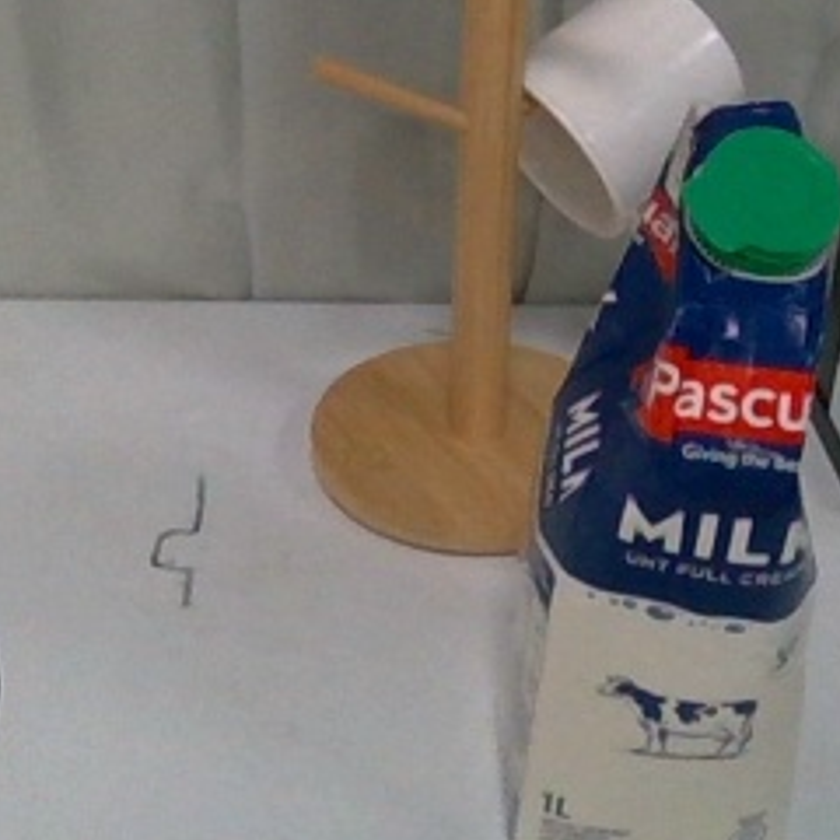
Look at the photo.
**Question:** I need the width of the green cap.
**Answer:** 31 millimetres

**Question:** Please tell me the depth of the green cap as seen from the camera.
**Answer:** 286 millimetres

